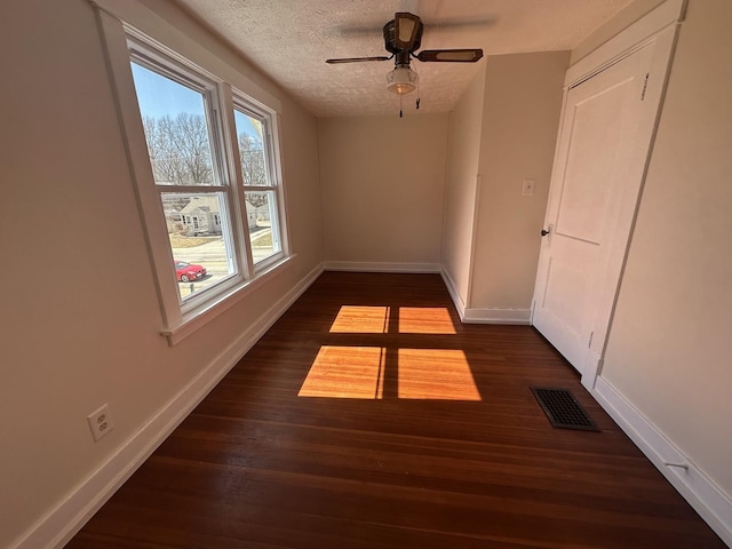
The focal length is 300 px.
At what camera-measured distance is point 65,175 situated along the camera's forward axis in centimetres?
116

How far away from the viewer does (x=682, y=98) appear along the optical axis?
1.37 metres

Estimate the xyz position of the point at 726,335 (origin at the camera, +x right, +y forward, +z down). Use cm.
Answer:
(141, 116, 24)

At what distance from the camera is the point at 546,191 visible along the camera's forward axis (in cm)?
257

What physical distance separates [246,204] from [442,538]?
2530 millimetres

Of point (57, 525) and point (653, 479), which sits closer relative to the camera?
point (57, 525)

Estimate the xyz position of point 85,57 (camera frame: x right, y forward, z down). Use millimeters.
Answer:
(-1163, 1224, -898)

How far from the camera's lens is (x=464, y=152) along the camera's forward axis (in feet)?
10.5

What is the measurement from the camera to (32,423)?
3.53ft

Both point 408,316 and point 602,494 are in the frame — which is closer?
point 602,494

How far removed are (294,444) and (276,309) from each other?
1.70 meters

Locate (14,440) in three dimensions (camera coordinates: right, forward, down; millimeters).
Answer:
(-1217, 1022, 576)

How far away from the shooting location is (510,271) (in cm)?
281

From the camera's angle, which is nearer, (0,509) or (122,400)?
(0,509)

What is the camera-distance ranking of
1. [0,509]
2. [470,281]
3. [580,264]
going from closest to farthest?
[0,509] → [580,264] → [470,281]

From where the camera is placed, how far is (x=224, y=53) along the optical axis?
215 centimetres

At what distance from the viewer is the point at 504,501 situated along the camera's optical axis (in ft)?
4.24

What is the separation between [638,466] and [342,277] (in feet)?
12.0

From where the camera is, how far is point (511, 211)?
8.71ft

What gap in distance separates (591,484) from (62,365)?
2.33 metres

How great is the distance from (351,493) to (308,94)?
143 inches

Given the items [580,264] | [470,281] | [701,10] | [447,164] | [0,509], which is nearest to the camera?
[0,509]

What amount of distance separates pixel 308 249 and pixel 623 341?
3461 millimetres
